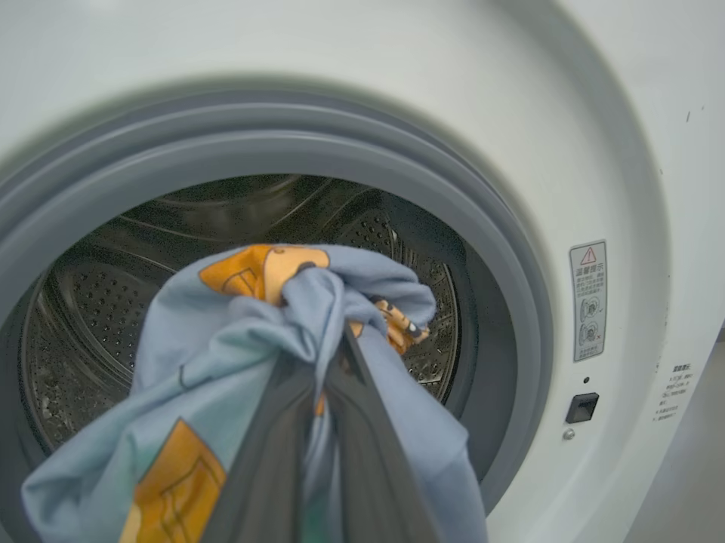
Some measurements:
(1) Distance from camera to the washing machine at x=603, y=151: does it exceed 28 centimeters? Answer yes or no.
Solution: no
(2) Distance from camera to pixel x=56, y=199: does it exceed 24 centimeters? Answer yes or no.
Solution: no
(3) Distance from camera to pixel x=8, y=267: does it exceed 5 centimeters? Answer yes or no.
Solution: yes
